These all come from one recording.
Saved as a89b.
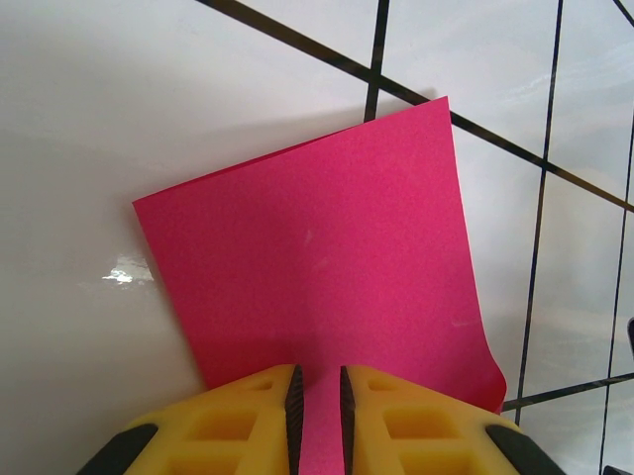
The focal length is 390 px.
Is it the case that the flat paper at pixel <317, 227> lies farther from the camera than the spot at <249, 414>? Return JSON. {"answer": true}
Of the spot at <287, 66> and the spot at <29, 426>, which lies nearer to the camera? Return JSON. {"answer": "spot at <29, 426>"}
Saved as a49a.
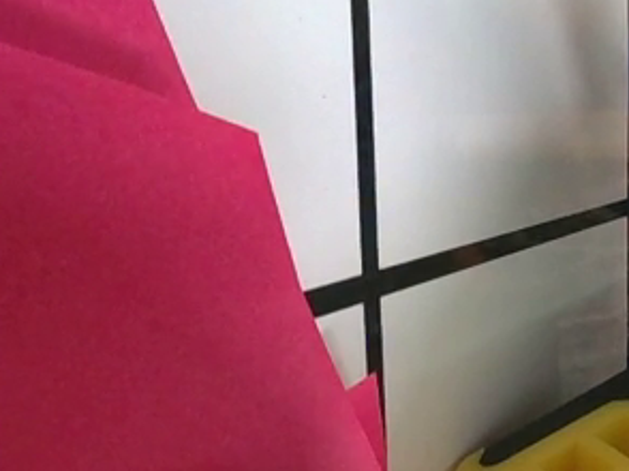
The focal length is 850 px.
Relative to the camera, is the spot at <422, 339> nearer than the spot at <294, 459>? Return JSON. {"answer": false}
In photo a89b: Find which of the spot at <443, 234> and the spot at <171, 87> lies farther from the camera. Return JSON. {"answer": "spot at <443, 234>"}
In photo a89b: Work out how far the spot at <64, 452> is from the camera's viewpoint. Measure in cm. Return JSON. {"answer_cm": 6.9}
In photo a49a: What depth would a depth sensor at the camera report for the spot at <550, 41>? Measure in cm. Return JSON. {"answer_cm": 15.8}
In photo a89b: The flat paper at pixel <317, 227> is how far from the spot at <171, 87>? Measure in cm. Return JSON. {"answer_cm": 4.3}
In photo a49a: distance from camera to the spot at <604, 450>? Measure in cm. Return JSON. {"answer_cm": 13.1}
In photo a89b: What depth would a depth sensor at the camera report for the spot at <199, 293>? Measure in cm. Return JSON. {"answer_cm": 7.9}
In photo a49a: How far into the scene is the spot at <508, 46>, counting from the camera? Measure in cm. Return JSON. {"answer_cm": 14.6}
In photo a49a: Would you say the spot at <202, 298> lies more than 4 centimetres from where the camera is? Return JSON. {"answer": true}
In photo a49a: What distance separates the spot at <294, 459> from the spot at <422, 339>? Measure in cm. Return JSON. {"answer_cm": 3.9}
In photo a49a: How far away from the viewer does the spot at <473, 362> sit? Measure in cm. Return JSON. {"answer_cm": 14.3}
